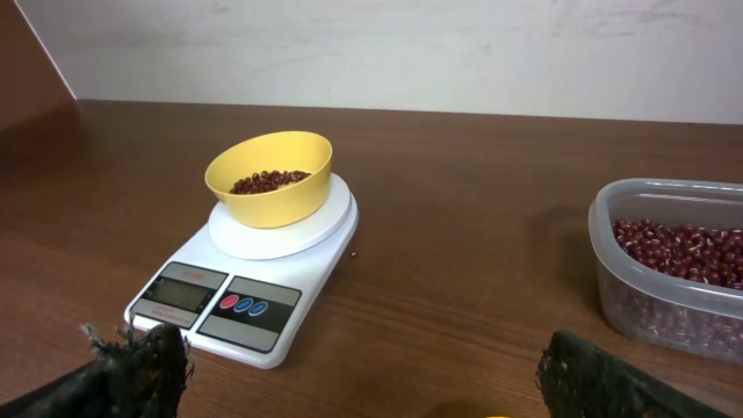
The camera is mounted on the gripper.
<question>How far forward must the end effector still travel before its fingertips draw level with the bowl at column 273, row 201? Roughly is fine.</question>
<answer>212 mm</answer>
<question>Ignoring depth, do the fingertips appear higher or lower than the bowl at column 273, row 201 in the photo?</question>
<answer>Lower</answer>
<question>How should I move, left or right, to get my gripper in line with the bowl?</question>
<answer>Left</answer>
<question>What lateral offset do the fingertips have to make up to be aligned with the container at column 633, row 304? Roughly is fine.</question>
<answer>168 mm to the right</answer>
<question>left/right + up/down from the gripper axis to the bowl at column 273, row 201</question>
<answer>79 mm to the left, 52 mm down</answer>
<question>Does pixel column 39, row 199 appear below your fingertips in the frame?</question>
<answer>No</answer>
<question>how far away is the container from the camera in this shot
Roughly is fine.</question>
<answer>239 mm</answer>
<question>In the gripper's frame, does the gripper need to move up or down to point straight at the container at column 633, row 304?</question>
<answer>Down</answer>
